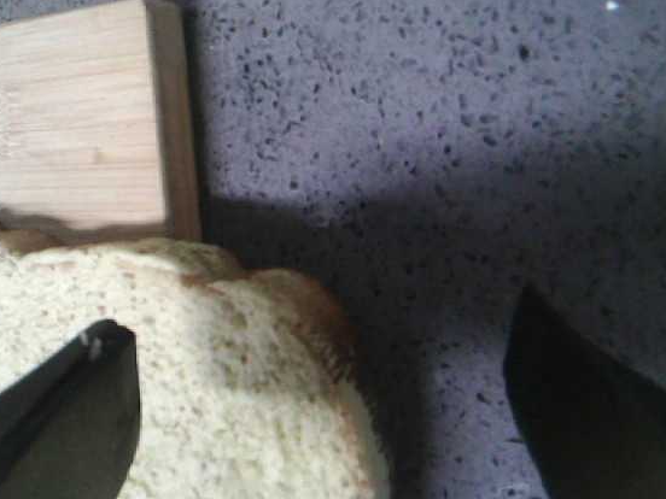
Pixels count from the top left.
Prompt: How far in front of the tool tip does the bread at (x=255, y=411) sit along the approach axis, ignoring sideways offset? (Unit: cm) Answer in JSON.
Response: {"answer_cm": 1.7}

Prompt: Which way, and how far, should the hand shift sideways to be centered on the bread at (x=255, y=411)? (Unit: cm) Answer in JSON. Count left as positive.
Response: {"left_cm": 1.5}

